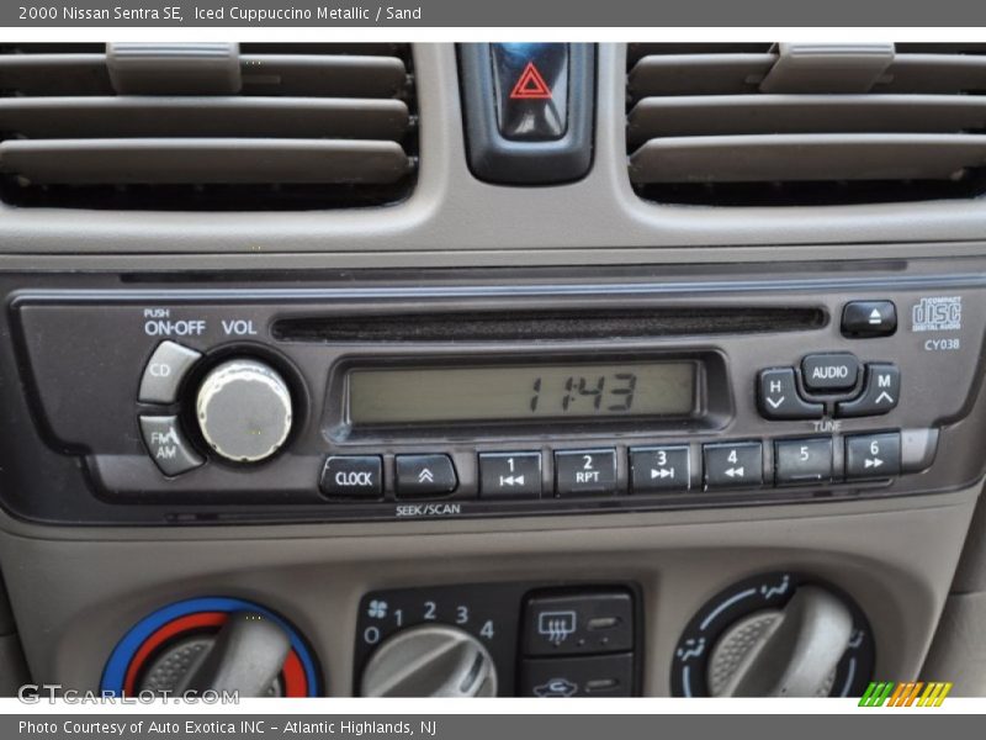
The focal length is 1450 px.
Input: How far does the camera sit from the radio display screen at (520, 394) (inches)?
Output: The camera is 13.0 in from the radio display screen at (520, 394).
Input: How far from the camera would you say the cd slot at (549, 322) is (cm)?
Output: 32.7 cm from the camera.
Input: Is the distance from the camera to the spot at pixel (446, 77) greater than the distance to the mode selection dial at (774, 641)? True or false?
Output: false
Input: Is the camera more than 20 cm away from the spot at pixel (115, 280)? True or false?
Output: true
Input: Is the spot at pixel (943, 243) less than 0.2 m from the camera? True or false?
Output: false
